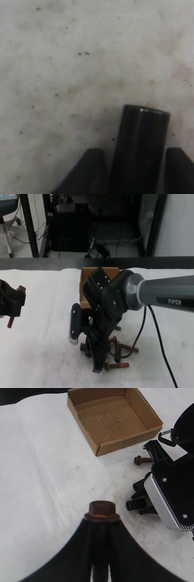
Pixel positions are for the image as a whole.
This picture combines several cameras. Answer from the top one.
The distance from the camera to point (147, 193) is 4.3 inches.
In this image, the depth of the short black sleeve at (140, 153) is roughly 4.2 inches.
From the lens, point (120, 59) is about 4.8 inches away.
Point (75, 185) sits 3.5 inches from the camera.
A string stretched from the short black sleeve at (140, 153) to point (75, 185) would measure 1.1 inches.
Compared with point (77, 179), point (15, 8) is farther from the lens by 1.1 inches.
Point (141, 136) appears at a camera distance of 4.2 inches.
